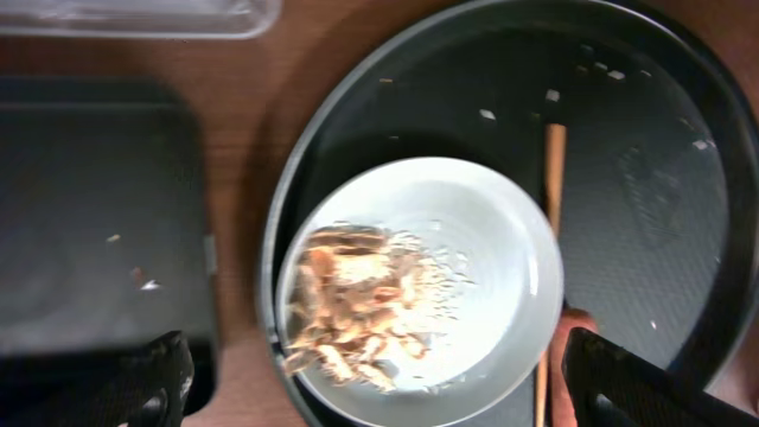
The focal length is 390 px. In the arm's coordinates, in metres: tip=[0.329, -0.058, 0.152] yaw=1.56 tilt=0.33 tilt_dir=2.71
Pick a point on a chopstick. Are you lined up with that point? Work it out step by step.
Chopstick: at (554, 129)
Where the gripper would land: (347, 231)
Offset right in the image ≈ 0.140 m
Offset up in the image ≈ 0.065 m
Image right, in the arm's axes = (cos(yaw), sin(yaw)) = (cos(1.56), sin(1.56)) = (0.011, 1.000)
Image up, in the arm's axes = (-sin(yaw), cos(yaw)) = (-1.000, 0.011)
Move = offset right · image right + offset up · image up = 0.140 · (0.011, 1.000) + 0.065 · (-1.000, 0.011) = (-0.063, 0.141) m
Target = tip + move = (0.329, -0.058) + (-0.063, 0.141) = (0.266, 0.083) m
Length of the move = √((-0.063)² + 0.141²) = 0.154 m
Lined up (within 0.02 m)? 0.154 ≥ 0.02, so no
